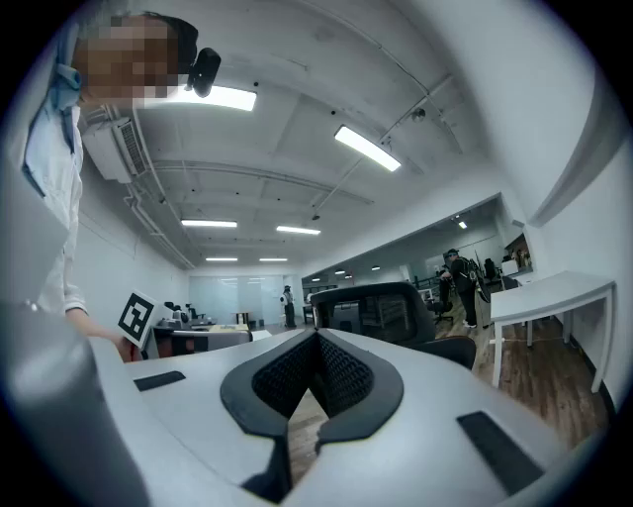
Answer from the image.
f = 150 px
Tell me how far into the scene point x=211, y=198 sits, measured from the camera. Answer in a sentence.
In this image, the depth of point x=211, y=198 is roughly 302cm.
Tell me how far into the scene point x=278, y=229 sits, measured from the camera. Answer in a sentence.
In this image, the depth of point x=278, y=229 is roughly 355cm.
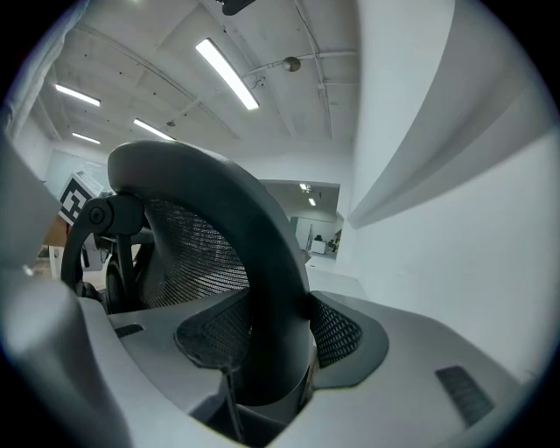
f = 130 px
Tell me how far into the scene point x=316, y=233 sits, measured from the camera. Answer in a sentence.
In this image, the depth of point x=316, y=233 is roughly 546cm.
Tell me how far into the scene point x=271, y=129 sits, measured from the camera. Answer in a sentence.
In this image, the depth of point x=271, y=129 is roughly 267cm.
